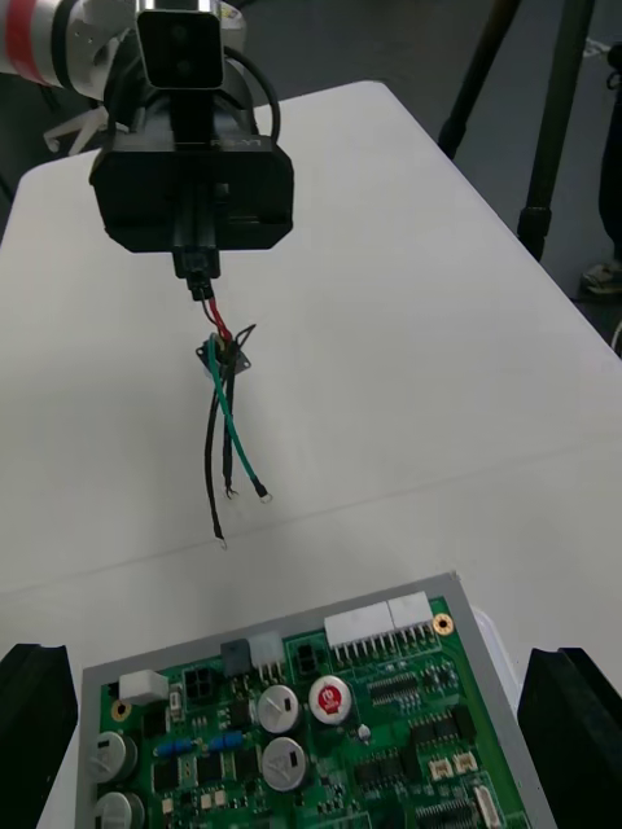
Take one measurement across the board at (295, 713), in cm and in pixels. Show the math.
Real size ≈ 17.7 cm
Endpoints: (100, 713), (486, 713)
Size in the image = 486 − 100 = 386 px
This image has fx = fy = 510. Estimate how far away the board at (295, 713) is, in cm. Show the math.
Distance = focal length × real size ÷ size in the image = 510 × 17.7 ÷ 386 = 23.4 cm
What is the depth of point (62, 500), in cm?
49.0
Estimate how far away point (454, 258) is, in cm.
62.4
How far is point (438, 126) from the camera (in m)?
2.290
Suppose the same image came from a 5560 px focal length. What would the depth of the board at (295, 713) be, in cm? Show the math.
Distance = focal length × real size ÷ size in the image = 5560 × 17.7 ÷ 386 = 255.0 cm
